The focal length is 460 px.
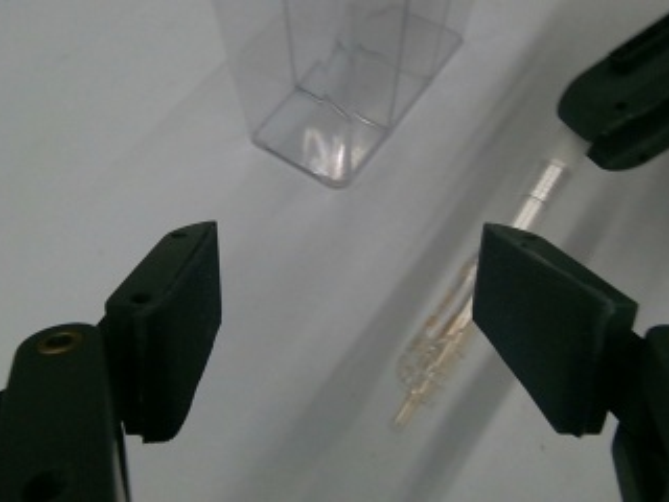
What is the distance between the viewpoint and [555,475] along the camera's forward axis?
0.164 meters

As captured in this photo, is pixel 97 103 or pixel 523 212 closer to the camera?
pixel 523 212

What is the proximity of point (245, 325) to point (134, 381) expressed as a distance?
0.118 metres

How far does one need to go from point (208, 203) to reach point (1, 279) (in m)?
0.100

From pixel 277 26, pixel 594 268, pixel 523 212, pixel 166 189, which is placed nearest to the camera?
pixel 523 212

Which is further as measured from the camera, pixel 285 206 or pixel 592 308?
pixel 285 206

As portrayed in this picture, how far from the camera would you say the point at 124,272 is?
20.2 centimetres

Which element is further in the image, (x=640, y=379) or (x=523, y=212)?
(x=523, y=212)

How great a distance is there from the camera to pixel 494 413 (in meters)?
0.173

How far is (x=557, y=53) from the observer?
0.841 feet

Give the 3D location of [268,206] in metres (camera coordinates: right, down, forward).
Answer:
(-0.032, -0.021, 0.216)

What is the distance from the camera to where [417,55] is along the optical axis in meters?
0.207

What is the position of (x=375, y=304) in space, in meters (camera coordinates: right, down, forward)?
(0.017, 0.023, 0.193)

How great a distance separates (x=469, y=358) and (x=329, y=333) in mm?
57

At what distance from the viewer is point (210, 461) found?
6.57 inches

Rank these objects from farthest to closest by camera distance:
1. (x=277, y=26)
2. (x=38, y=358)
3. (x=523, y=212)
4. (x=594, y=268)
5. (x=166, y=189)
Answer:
1. (x=166, y=189)
2. (x=594, y=268)
3. (x=277, y=26)
4. (x=523, y=212)
5. (x=38, y=358)

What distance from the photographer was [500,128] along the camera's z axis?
23.3 centimetres

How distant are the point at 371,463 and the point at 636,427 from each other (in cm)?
11.4

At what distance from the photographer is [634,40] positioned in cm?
13.6

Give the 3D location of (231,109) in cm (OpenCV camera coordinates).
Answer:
(-5.6, -7.6, 24.3)

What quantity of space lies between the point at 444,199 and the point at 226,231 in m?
0.103

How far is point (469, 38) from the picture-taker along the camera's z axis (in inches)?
10.32
